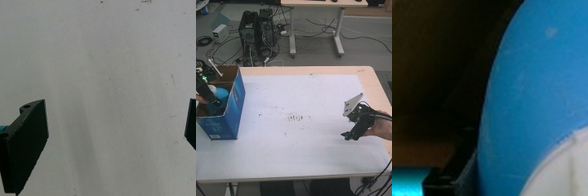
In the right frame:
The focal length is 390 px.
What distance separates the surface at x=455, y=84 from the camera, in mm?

251 millimeters

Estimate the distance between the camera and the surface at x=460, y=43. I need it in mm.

208 millimeters

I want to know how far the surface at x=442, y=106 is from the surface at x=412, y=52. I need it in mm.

98 millimeters

